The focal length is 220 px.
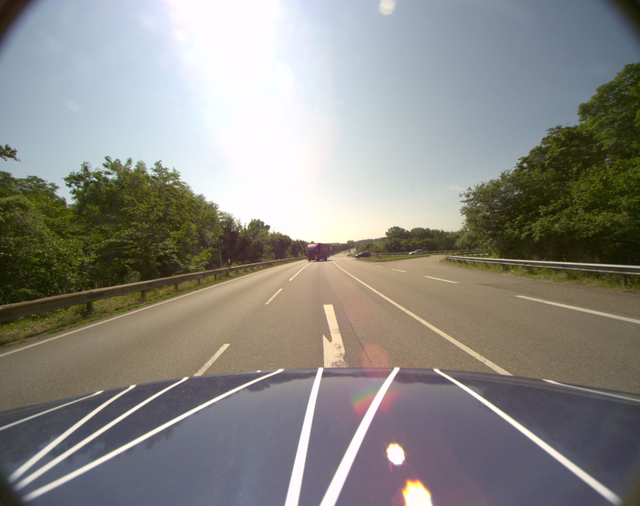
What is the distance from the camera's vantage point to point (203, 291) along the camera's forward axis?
10.5 metres

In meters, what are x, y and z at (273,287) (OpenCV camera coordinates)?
(-2.39, 1.60, 11.25)

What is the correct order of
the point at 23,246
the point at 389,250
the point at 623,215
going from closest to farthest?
the point at 23,246 → the point at 623,215 → the point at 389,250

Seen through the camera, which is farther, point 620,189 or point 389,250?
point 389,250

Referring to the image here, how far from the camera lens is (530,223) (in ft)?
61.4

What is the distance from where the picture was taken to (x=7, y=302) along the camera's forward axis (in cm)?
934

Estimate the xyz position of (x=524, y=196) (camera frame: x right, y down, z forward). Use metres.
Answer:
(18.68, -5.43, 20.63)

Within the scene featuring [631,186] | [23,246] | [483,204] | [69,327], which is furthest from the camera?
[483,204]

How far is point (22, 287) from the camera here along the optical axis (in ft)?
28.4

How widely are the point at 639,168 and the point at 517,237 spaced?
742cm

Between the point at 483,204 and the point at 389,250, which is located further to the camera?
the point at 389,250

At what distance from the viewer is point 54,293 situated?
10.3 metres

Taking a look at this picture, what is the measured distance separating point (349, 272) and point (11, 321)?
15911 mm

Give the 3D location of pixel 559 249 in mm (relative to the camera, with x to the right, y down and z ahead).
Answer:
(19243, -460, 18136)

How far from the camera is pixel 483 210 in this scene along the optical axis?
70.3 feet

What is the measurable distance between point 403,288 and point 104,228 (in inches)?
994

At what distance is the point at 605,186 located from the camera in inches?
649

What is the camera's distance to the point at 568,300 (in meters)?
6.55

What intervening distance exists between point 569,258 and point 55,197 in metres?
58.1

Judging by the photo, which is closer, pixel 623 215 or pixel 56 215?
pixel 623 215

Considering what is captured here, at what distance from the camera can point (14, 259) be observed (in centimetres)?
877

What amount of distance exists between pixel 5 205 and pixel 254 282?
10371 mm

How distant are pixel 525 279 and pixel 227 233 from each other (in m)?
28.9
